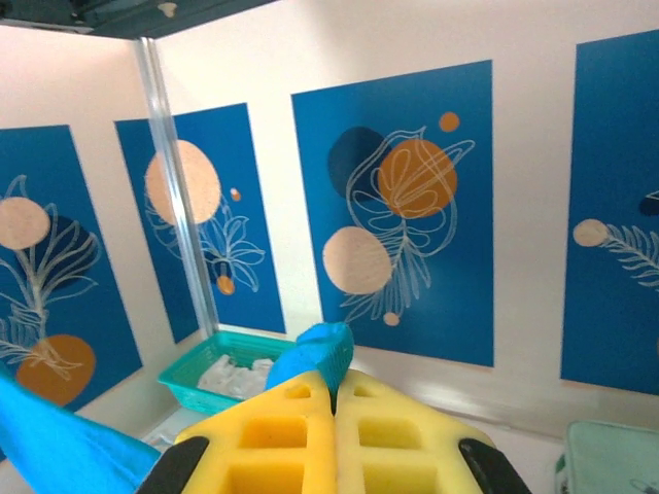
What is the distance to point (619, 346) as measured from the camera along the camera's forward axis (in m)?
0.73

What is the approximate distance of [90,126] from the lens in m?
0.92

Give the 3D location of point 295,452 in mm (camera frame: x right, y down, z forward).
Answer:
(-5, 31, 61)

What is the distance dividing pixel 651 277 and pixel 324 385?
809mm

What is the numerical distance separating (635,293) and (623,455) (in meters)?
0.27

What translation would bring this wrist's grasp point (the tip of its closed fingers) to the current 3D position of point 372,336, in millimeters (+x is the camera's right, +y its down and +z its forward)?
(108, 184, 897)

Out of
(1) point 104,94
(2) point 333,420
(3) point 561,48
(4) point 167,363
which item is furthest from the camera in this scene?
(4) point 167,363

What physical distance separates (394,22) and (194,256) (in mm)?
796

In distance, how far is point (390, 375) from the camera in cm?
100.0

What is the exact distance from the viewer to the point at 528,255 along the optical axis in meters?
0.76

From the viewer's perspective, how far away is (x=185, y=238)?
114.4 cm

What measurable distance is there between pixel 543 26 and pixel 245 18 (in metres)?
0.60

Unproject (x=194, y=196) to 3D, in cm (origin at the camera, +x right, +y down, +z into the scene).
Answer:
(-36.9, -14.1, 111.8)

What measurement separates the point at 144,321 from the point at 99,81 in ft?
1.95

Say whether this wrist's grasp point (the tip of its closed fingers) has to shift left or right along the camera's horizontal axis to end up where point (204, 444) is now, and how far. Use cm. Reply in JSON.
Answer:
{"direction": "left", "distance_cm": 2.0}

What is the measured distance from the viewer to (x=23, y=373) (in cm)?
80.7

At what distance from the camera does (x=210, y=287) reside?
1.21m

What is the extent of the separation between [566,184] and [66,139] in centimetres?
100.4

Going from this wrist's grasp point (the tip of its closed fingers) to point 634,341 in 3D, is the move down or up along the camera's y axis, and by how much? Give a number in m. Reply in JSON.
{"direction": "down", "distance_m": 0.135}

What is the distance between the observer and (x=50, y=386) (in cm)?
85.2

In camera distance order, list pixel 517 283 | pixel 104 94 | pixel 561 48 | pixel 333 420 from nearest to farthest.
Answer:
pixel 333 420 < pixel 561 48 < pixel 517 283 < pixel 104 94

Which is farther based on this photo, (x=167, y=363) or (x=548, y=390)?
(x=167, y=363)

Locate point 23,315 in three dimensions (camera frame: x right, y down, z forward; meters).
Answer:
(-0.612, 0.137, 0.805)

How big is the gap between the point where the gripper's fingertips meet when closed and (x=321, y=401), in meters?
0.02

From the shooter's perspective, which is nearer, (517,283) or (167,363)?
(517,283)

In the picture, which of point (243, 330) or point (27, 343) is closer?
point (27, 343)

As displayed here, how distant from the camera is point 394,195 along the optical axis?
0.85 meters
